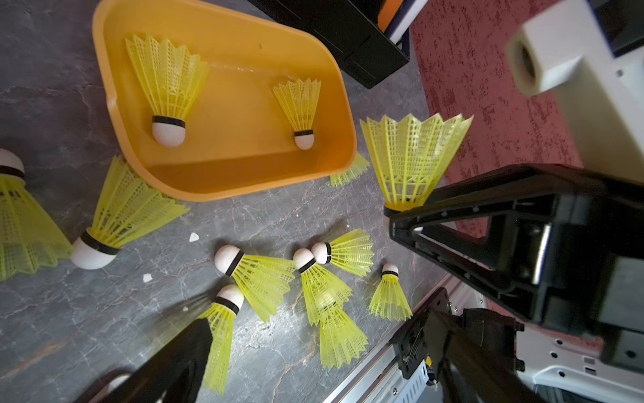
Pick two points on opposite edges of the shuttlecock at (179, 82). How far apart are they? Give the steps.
True size ≈ 5.5 cm
Endpoints: (145, 93), (206, 75)
Apparent size = √((206 − 145)² + (93 − 75)²) = 64 px
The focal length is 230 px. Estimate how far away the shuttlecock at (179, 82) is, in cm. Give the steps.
Depth = focal length × true size ÷ apparent size = 230 × 5.5 ÷ 64 = 19.8 cm
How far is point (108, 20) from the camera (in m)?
0.16
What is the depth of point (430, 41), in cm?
62.7
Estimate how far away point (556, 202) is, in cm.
9.5
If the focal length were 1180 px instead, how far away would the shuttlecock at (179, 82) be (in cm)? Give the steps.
Depth = focal length × true size ÷ apparent size = 1180 × 5.5 ÷ 64 = 101.4 cm
